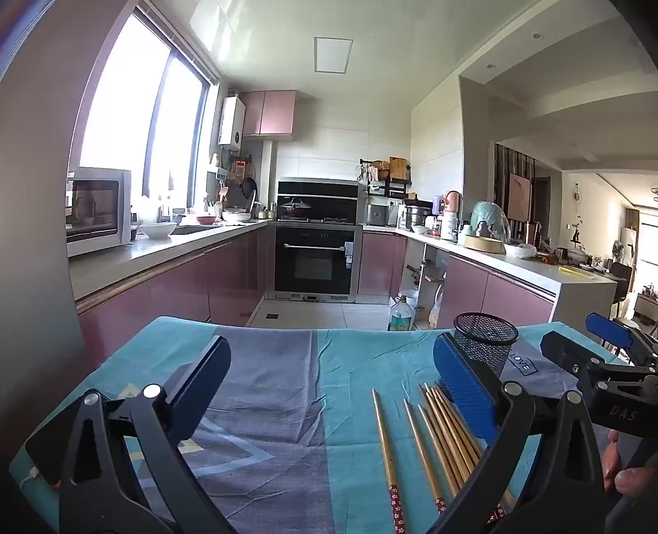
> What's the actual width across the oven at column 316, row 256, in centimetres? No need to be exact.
Approximately 78 cm.
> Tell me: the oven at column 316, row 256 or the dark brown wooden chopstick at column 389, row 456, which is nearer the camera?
The closer one is the dark brown wooden chopstick.
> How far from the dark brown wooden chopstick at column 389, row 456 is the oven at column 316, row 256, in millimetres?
Straight line: 2184 mm.
